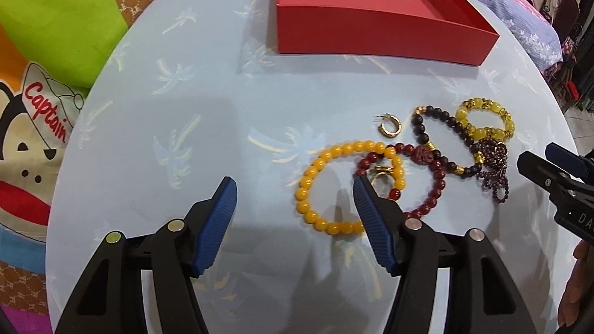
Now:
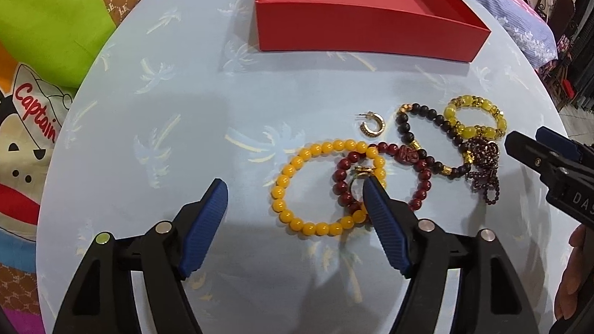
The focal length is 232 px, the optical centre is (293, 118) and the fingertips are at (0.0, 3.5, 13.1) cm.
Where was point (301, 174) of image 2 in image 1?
[323, 175]
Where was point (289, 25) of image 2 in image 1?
[308, 28]
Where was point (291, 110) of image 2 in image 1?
[312, 112]
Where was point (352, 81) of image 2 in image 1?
[369, 83]
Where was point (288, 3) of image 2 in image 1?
[308, 6]
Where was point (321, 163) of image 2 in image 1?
[341, 164]
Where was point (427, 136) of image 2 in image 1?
[441, 137]
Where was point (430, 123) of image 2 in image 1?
[443, 124]
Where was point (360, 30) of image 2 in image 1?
[376, 34]
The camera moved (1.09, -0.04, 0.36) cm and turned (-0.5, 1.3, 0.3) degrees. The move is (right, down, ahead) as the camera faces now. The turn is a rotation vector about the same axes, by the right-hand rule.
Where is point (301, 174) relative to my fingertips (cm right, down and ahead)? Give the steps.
Match in image 1: (323, 175)
Lens distortion: small
Without the rotation = (323, 175) rotated by (0.5, -1.3, -0.3) degrees = (318, 173)
Parallax in x = 318 - 301 = 17 px
Pixels from centre = 318 - 293 = 25 px
Depth = (focal length * move right - pixels from centre * move ahead) / parallax = (232 * 1.09 - 25 * 0.36) / 17 = (252.88 - 9) / 17 = 243.88 / 17 = 14.3 cm
Right of the camera = (x - centre x) * depth / focal length = (301 - 293) * 14.3 / 232 = 0.5 cm
Down from the camera = (y - centre y) * depth / focal length = (174 - 118) * 14.3 / 232 = 3.5 cm
From the fingertips = (right, down, depth) - fingertips = (0.5, 3.5, 14.3) - (0.0, 3.5, 13.1) = (0.5, 0.0, 1.2) cm
Would closing now pinch that exact spot? maybe
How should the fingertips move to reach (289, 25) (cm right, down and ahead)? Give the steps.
Match in image 1: (308, 28)
Lens distortion: too large to triangulate
Depth by eye ~ 17.0 cm
Right of the camera ~ -0.3 cm
Down from the camera ~ -7.2 cm
From the fingertips = (right, down, depth) - fingertips = (-0.3, -7.2, 17.0) - (0.0, 3.5, 13.1) = (-0.3, -10.7, 3.9) cm
Would closing now pinch that exact spot? no
